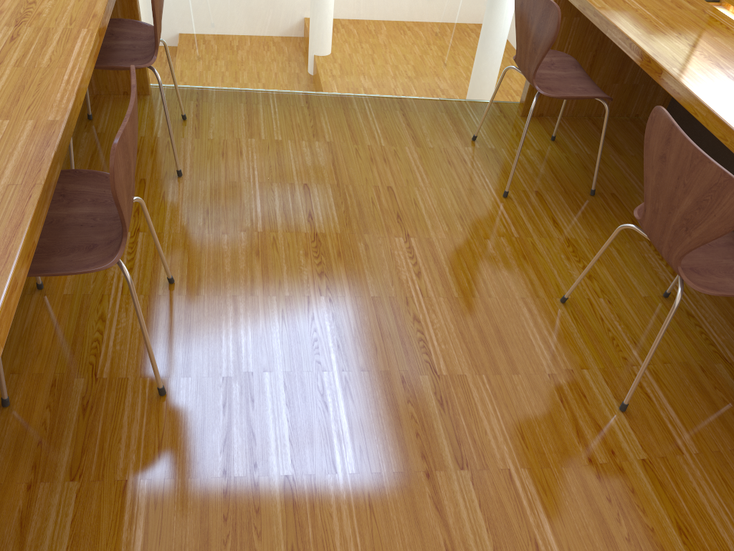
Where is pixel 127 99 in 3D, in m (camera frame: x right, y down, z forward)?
(-1.00, -0.74, 2.66)

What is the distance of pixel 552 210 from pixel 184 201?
1329 millimetres

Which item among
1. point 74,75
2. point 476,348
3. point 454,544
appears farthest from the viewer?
point 476,348

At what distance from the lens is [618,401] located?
1722 millimetres

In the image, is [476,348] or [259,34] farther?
[259,34]

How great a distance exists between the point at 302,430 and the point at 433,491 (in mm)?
346

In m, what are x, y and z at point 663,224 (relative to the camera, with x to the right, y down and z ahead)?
(0.72, -0.12, 1.54)

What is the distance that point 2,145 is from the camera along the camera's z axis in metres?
1.28

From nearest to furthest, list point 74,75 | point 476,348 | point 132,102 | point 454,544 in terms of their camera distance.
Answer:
point 132,102 < point 454,544 < point 74,75 < point 476,348

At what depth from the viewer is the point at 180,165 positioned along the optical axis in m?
2.34

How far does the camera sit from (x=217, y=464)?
1.47 metres

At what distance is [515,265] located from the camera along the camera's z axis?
2.10m

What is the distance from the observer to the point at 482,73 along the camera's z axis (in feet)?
9.41

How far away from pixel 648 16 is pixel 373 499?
1904mm

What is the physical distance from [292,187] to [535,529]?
141 centimetres

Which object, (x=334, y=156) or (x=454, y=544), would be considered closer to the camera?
(x=454, y=544)

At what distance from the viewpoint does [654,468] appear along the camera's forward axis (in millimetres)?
1576

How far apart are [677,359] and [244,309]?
127cm

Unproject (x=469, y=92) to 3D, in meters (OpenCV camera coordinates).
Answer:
(0.47, -0.84, 2.93)

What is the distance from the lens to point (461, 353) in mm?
1795

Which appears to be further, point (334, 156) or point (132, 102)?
point (334, 156)

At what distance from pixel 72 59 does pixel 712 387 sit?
75.5 inches

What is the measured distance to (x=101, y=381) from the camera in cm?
161
